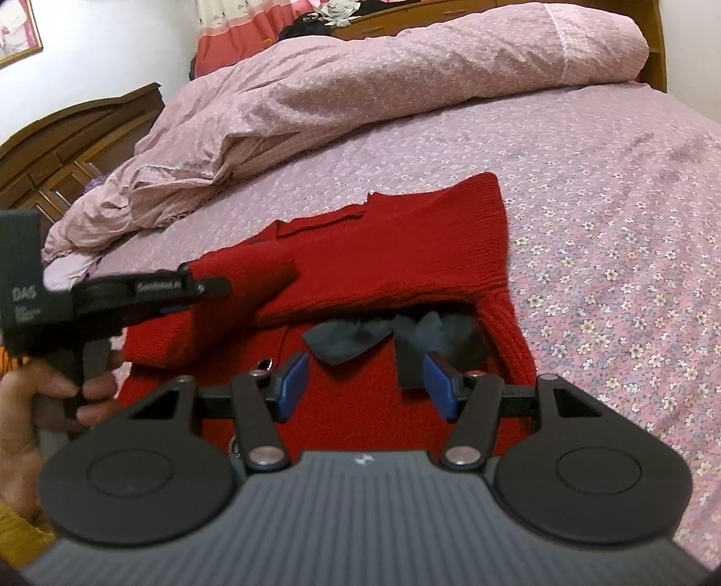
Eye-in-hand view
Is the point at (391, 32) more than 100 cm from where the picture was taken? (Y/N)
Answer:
Y
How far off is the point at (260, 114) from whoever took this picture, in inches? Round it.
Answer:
24
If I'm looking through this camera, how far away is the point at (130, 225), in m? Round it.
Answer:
0.76
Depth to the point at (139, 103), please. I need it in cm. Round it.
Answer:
151
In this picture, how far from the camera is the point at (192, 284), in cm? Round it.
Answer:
20
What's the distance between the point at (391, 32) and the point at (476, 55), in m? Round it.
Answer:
1.74
